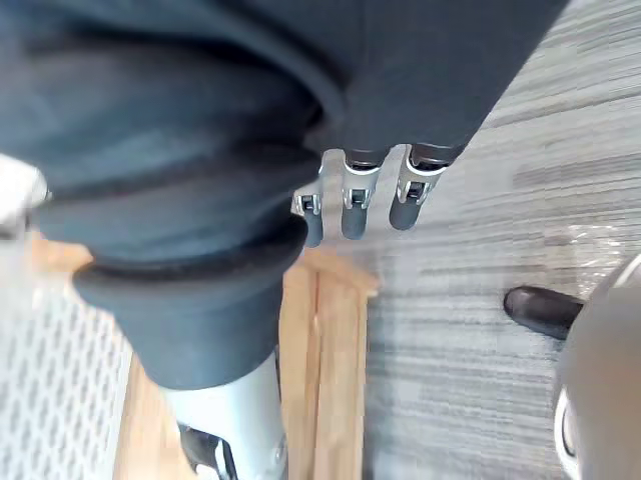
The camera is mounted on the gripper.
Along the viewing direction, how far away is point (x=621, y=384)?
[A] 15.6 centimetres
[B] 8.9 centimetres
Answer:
[A] 15.6 centimetres
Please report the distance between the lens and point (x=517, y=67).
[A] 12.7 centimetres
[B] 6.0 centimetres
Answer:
[B] 6.0 centimetres
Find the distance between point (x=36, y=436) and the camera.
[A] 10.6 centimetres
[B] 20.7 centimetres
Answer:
[B] 20.7 centimetres
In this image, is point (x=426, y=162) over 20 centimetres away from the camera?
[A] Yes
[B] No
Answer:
[B] No
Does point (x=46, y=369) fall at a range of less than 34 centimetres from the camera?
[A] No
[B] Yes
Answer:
[B] Yes
